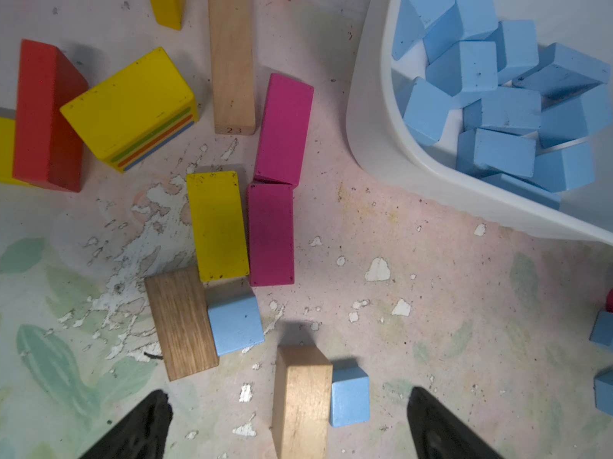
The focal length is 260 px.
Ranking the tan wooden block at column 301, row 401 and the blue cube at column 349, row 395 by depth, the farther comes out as the blue cube.
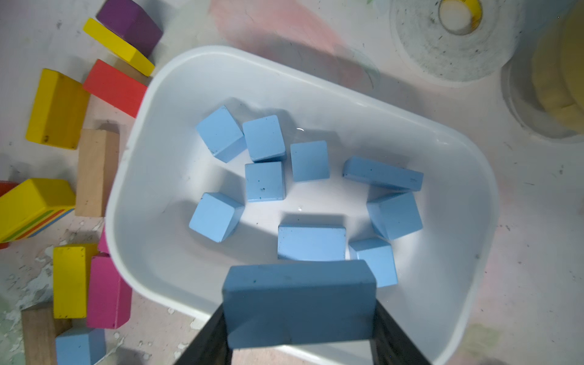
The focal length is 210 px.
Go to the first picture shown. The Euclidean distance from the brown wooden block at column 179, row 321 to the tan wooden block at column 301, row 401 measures 3.4 in.
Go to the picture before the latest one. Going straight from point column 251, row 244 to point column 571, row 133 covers 10.4 in.
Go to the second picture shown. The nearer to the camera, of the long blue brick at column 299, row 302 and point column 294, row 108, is the long blue brick at column 299, row 302.
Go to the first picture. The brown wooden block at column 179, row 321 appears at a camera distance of 5.6 in.
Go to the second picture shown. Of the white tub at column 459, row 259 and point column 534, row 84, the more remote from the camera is point column 534, row 84.
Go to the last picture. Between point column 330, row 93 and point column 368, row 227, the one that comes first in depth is point column 330, row 93.
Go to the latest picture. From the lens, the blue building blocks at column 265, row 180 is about 6.6 in away.
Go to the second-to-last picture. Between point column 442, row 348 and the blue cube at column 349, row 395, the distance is 3.7 in.
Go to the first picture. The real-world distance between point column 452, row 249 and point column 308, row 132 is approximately 5.8 in.
